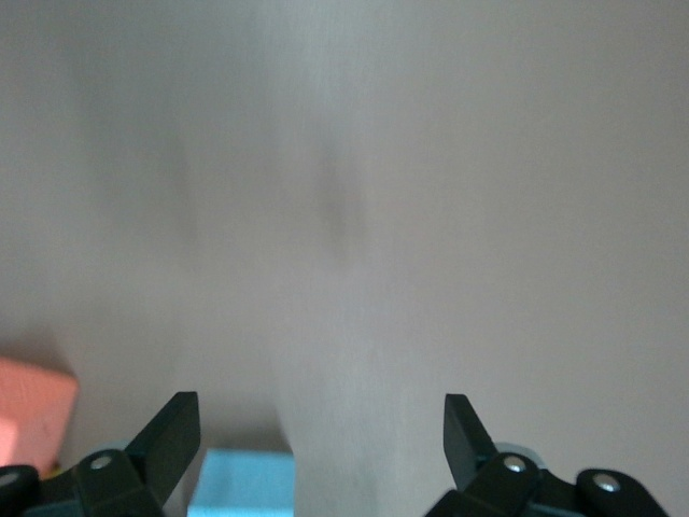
(1) Would the left arm have the shorter reach to the orange block at (37, 395), if arms stood at the photo's left and right edges?
Solution: Yes.
(2) If someone who confuses left with right were asked to point at the object on the right here, which would they point at, the orange block at (37, 395) or the light blue block at (242, 484)?
Solution: The orange block.
